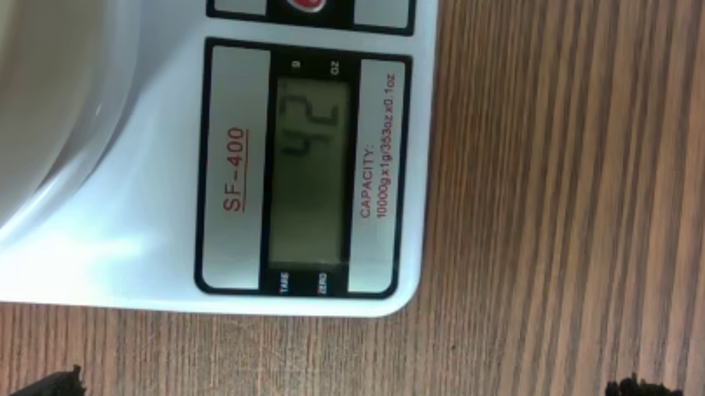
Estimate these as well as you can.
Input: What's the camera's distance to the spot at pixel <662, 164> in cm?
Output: 17.4
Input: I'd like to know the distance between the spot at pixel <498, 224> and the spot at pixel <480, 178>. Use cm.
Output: 1.5
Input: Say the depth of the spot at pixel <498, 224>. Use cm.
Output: 17.5
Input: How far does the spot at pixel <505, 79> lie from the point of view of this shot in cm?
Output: 17.2
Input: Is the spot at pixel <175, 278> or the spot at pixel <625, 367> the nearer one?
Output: spot at pixel <175, 278>
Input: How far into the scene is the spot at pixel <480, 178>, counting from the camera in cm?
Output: 17.4
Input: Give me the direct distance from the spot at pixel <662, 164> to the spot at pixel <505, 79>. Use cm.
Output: 5.7
